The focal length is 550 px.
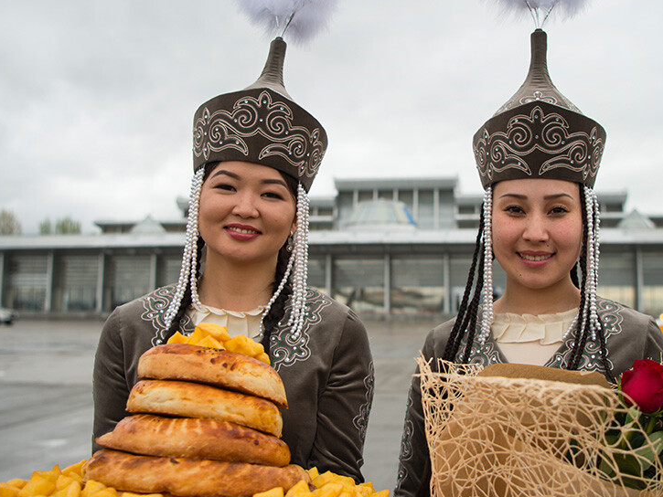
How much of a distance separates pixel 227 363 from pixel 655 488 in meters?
0.81

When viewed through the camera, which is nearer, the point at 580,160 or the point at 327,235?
the point at 580,160

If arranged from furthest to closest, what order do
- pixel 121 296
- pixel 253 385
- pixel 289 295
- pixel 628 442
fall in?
1. pixel 121 296
2. pixel 289 295
3. pixel 253 385
4. pixel 628 442

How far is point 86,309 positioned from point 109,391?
38.1 meters

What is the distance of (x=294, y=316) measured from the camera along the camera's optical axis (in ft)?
5.87

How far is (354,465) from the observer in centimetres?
169

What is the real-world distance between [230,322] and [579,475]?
122 cm

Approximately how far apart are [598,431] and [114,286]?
125ft

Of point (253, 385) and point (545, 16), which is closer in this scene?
point (253, 385)

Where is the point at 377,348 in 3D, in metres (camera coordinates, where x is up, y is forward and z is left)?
(-2.53, 13.96, -1.19)

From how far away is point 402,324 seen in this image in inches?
1093

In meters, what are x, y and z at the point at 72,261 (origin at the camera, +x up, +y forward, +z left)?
(-0.80, 36.99, 16.05)

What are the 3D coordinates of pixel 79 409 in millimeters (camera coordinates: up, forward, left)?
(-1833, 6729, 2834)

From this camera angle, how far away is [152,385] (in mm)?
1156

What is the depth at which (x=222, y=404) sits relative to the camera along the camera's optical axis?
44.2 inches

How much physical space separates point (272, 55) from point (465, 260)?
103 feet

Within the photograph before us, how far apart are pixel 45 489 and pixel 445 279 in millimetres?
31014

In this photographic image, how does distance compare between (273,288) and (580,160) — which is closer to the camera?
(580,160)

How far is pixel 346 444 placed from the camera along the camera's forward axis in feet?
5.46

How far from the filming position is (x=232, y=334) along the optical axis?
72.6 inches

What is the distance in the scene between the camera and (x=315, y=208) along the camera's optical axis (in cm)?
4574

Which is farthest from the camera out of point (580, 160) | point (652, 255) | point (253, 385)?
point (652, 255)

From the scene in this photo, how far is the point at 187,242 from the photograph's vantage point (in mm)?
1900
